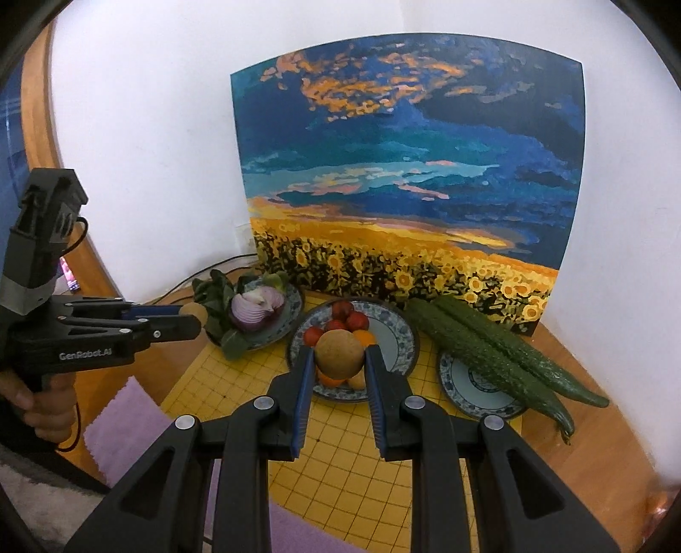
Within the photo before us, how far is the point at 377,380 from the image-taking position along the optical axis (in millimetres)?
92

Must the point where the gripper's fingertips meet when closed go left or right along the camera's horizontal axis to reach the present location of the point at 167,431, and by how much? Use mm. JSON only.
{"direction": "left", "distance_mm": 54}

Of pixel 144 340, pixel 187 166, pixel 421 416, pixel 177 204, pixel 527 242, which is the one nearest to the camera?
pixel 421 416

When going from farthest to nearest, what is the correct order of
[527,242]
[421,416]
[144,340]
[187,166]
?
[187,166] → [527,242] → [144,340] → [421,416]

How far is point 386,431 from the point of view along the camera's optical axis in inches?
2.74

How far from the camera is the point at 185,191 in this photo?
0.415 m

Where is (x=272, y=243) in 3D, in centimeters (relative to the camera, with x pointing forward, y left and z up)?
(44.8, 12.2, 7.4)

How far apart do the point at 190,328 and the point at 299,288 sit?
0.895 feet

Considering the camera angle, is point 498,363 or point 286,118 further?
point 286,118

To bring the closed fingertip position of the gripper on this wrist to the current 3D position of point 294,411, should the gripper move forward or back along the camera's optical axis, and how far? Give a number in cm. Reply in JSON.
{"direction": "back", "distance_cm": 5.3}

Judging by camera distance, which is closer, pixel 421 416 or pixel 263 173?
pixel 421 416

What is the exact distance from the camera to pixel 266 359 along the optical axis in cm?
35.3

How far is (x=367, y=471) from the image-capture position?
0.727 feet

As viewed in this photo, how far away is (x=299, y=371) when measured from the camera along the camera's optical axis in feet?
0.322

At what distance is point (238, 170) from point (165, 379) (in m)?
0.392

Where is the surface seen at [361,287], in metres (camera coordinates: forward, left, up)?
(0.414, -0.032, -0.004)

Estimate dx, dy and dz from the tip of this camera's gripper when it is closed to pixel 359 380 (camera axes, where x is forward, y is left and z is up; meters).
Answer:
(0.157, -0.020, -0.074)

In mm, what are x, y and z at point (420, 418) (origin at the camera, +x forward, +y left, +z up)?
(70, -24, -41)

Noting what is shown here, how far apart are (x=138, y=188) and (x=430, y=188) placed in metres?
0.507

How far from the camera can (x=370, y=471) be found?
222 mm

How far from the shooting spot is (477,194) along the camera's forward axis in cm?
26.5

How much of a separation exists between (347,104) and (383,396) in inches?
12.64

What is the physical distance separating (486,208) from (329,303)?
0.858 ft

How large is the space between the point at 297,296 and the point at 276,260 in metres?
0.084

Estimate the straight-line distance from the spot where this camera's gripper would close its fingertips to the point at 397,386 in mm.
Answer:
45

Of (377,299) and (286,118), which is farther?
(377,299)

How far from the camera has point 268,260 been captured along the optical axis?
0.474m
